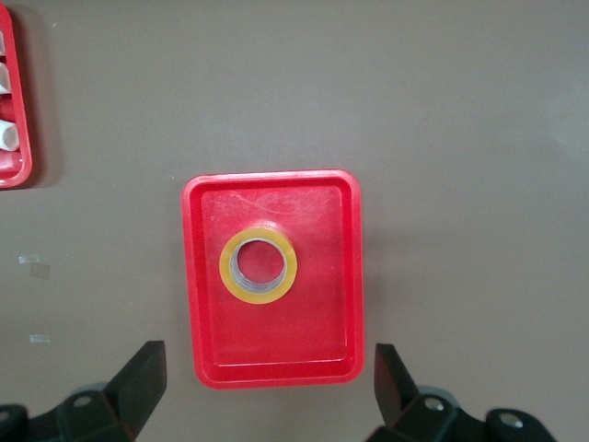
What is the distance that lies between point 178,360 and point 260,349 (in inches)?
5.40

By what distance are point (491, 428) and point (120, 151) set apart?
0.578 metres

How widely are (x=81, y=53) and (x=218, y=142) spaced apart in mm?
241

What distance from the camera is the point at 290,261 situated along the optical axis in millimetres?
515

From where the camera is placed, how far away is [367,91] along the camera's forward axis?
0.539 metres

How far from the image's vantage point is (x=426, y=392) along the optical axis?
59.1cm

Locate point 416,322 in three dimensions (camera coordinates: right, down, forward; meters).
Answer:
(0.194, 0.163, 0.577)

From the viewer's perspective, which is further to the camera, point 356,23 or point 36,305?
point 36,305

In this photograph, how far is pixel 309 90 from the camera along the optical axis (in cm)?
53.8

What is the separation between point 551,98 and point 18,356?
0.940 m

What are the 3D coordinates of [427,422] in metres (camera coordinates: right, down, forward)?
(0.036, 0.055, 0.098)

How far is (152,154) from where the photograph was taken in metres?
0.545

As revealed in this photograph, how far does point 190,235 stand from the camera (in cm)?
52.8

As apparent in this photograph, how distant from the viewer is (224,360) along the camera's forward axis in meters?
0.580

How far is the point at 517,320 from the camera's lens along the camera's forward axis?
0.578m

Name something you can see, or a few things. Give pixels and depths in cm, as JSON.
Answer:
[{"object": "tape", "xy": [227, 276], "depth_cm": 51.5}, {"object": "tray", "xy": [322, 322], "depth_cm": 57.6}]

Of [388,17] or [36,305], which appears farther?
[36,305]

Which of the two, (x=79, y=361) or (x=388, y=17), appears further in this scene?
(x=79, y=361)
